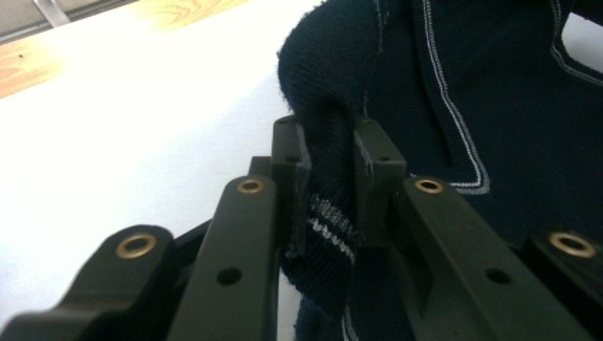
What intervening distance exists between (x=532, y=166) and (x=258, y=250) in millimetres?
239

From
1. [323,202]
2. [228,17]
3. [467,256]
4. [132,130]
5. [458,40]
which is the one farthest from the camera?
[228,17]

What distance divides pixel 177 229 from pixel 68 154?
0.316 feet

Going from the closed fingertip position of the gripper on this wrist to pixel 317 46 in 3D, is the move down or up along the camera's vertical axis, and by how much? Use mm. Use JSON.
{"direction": "up", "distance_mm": 39}

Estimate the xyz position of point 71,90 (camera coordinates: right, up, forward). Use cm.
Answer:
(-17.7, 6.2, 23.6)

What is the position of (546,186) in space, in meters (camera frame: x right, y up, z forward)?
(0.170, -0.011, 0.212)

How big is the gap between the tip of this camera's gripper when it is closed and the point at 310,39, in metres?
0.041

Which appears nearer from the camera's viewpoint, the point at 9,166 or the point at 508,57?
the point at 9,166

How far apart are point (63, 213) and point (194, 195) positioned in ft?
0.248

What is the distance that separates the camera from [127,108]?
0.756 ft

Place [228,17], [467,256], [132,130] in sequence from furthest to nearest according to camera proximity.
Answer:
[228,17] → [132,130] → [467,256]

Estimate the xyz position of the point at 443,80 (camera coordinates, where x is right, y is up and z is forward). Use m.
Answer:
(0.114, 0.073, 0.248)

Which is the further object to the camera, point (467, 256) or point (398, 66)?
point (398, 66)

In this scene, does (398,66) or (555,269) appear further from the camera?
(398,66)

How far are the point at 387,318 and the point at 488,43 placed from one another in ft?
0.776

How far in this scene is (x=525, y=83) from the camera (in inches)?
10.43

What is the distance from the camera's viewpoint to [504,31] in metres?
0.255

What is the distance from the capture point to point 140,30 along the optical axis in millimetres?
310

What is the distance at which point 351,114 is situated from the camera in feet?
0.361

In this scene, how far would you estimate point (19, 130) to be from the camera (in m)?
0.212

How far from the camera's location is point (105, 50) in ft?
0.950

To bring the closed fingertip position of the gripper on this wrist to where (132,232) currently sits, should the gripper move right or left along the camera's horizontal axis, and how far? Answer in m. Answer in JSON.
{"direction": "left", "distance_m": 0.042}

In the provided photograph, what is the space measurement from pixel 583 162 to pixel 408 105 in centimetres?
13.4

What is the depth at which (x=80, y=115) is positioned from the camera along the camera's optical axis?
0.223 metres

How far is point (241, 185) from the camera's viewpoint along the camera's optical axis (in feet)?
0.272

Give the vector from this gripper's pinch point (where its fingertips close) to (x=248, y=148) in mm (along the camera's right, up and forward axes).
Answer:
(-43, 11, 113)

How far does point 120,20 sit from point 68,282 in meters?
0.272
